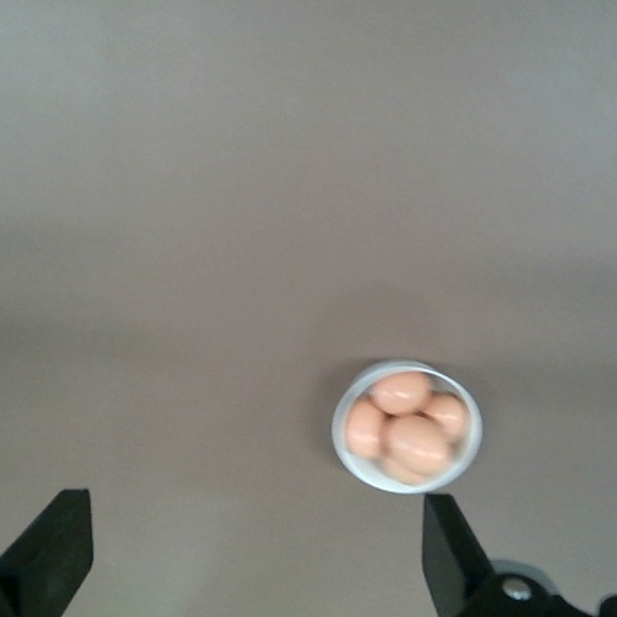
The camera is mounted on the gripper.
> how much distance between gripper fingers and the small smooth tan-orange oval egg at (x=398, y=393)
approximately 0.317 m
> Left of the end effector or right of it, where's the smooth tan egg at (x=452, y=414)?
right
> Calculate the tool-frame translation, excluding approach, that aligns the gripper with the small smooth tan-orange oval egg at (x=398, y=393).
right 0.095 m / down 0.052 m
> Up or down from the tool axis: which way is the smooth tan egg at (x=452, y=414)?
down
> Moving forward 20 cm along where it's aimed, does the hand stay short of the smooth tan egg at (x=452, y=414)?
yes
